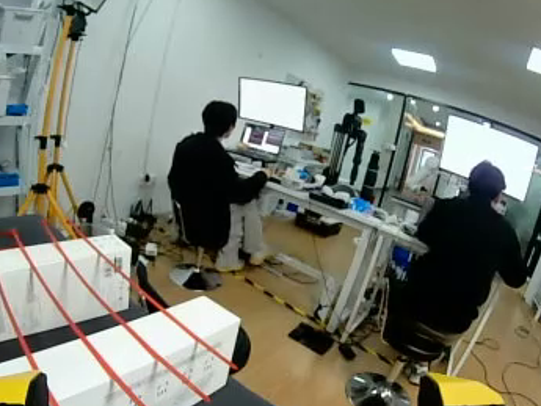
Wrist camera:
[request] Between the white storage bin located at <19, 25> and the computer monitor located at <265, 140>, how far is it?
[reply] approx. 1.969 m
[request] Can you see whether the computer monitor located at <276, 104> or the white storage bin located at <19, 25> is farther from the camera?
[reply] the computer monitor
